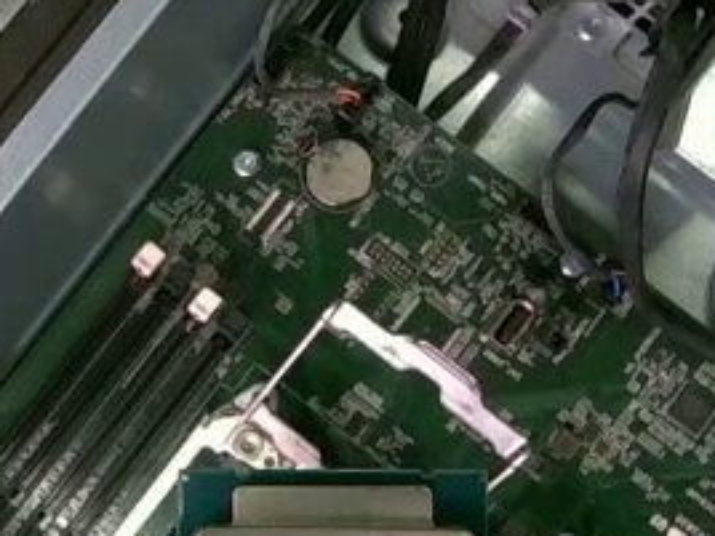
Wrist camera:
Can you tell how far the board at (681, 436) is from the camera? Tell me briefly.
That's 0.320 m.
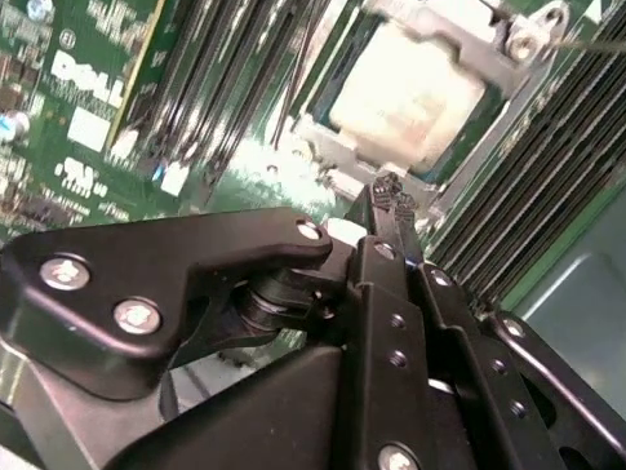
Can you tell how far the cpu cover at (454, 16) is from the camera? Tell me briefly.
That's 0.160 m.
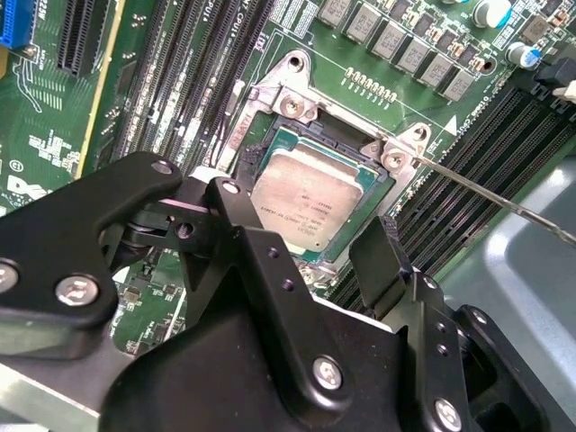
Can you tell how far the cpu at (310, 198) is from the camera? Tell me briefly.
That's 0.148 m.
